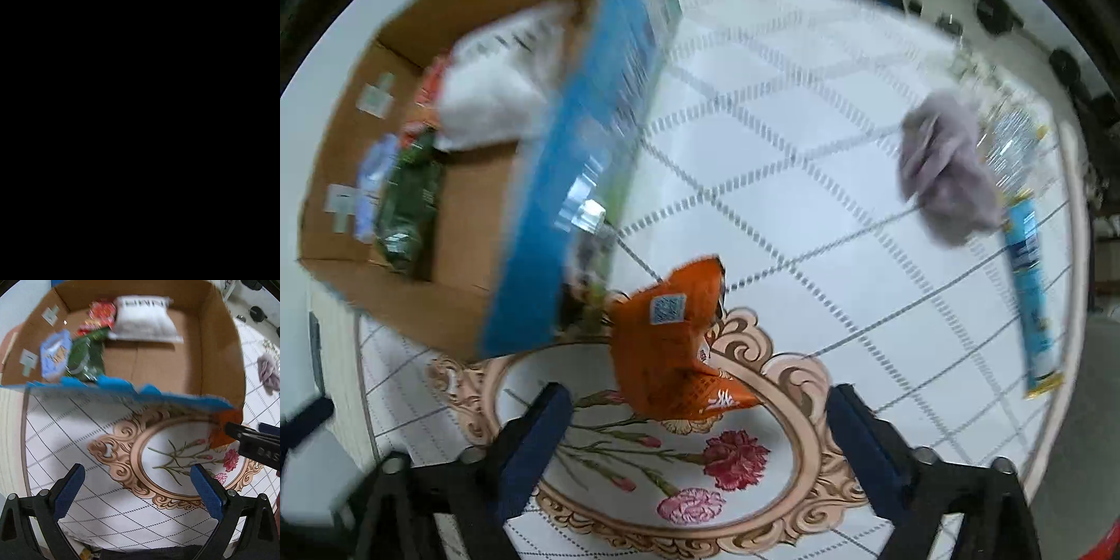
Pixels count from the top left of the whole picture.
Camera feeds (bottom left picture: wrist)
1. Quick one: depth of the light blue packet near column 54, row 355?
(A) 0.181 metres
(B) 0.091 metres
(A)
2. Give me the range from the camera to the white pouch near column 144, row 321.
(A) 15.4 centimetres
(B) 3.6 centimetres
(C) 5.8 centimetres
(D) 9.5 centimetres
(A)
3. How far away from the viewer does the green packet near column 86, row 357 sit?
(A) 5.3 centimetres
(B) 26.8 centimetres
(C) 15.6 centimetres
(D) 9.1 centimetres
(C)
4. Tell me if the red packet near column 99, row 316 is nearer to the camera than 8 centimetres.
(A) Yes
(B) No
(B)
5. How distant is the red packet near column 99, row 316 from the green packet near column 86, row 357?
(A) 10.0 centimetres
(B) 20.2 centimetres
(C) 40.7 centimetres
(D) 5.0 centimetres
(A)
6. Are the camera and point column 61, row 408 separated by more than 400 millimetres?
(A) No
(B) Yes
(A)
